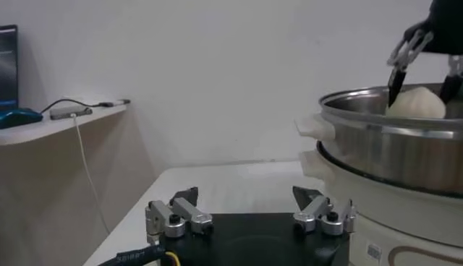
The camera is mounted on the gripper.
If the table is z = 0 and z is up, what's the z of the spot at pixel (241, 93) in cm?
20.6
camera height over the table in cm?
28.9
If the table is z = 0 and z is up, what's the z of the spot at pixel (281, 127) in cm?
9.9
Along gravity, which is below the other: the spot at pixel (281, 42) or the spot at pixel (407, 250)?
spot at pixel (407, 250)
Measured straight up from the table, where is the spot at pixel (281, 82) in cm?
22.6
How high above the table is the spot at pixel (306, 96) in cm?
18.1
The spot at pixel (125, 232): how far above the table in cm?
0.0
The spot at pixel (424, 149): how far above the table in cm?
19.7
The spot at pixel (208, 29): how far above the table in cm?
38.1
